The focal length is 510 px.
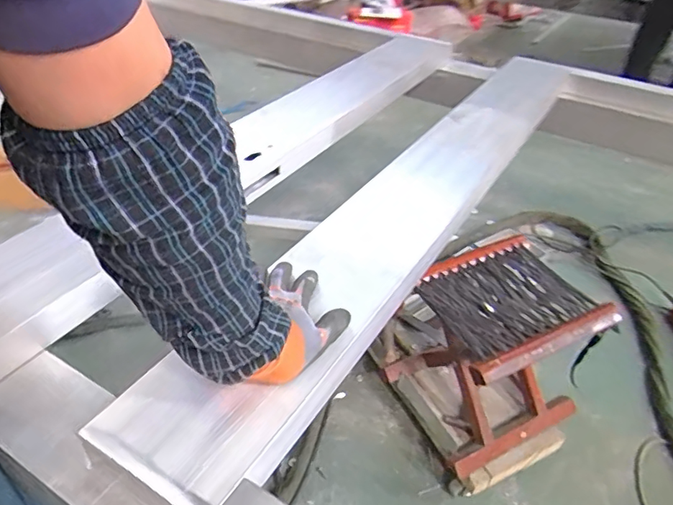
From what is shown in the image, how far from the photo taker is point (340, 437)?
1.108 metres

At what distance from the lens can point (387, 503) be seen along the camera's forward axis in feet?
3.328

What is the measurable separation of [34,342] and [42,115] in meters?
0.422

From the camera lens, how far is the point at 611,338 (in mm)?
1315

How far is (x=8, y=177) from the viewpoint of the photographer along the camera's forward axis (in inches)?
64.88

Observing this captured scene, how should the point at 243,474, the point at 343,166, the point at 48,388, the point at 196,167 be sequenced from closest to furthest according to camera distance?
the point at 196,167, the point at 243,474, the point at 48,388, the point at 343,166

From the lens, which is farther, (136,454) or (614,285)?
(614,285)

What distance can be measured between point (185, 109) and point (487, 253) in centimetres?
83.7

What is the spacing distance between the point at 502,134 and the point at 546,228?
33.92 inches

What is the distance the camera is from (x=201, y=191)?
0.311 m

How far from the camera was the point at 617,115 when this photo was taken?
123.5cm

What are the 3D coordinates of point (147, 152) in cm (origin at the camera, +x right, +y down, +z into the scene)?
(-10.0, -5.3, 27.2)

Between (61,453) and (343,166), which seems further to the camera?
(343,166)

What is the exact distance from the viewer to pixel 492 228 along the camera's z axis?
1696 mm

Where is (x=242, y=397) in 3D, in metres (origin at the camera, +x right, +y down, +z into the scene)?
(-0.091, 0.141, 0.500)

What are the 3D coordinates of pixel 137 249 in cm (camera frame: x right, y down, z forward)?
(-12.2, -0.2, 31.4)

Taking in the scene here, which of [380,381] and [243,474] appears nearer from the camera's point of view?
[243,474]

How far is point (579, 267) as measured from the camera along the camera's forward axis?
160.0 cm

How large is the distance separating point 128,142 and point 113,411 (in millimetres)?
307

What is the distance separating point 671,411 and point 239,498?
119.6 cm

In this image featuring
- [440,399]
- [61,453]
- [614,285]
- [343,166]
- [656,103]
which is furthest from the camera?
[343,166]

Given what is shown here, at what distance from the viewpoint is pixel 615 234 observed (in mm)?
1632

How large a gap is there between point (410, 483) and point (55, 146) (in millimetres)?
988
